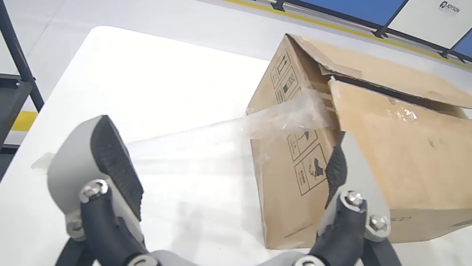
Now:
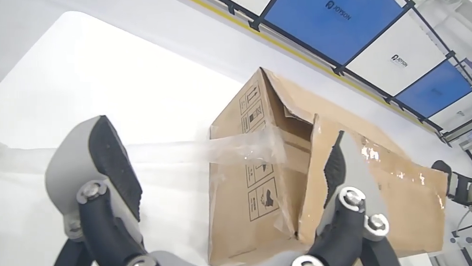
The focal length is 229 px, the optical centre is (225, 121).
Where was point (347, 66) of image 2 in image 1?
[390, 26]
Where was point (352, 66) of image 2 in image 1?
[395, 24]
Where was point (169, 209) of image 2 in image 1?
[216, 196]
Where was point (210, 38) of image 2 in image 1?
[235, 29]
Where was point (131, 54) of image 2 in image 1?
[158, 54]
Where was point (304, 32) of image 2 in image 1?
out of view
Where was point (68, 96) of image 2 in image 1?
[106, 104]
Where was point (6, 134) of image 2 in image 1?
[59, 145]
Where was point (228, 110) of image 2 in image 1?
[261, 88]
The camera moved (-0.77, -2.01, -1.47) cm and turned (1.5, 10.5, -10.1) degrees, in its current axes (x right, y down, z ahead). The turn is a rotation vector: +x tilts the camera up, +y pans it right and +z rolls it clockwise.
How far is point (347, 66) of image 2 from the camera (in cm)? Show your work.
In image 1: (390, 26)
Lens distortion: too large to triangulate
Depth by eye: about 311.9 cm
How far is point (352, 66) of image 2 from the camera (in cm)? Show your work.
In image 1: (395, 24)
Lens distortion: too large to triangulate
Depth by eye: about 310.9 cm
